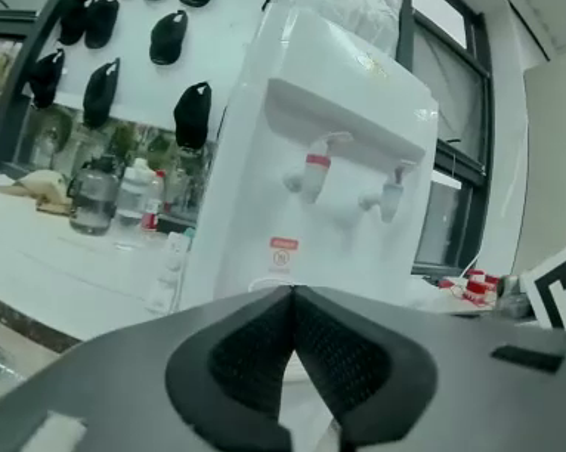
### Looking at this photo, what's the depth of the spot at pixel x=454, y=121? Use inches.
42.2in

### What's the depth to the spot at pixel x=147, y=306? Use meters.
0.436m

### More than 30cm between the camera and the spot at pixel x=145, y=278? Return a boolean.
true

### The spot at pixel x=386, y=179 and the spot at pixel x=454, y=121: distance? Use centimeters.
132.0cm

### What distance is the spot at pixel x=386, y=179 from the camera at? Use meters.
0.300m

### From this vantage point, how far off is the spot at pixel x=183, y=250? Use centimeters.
52.9cm

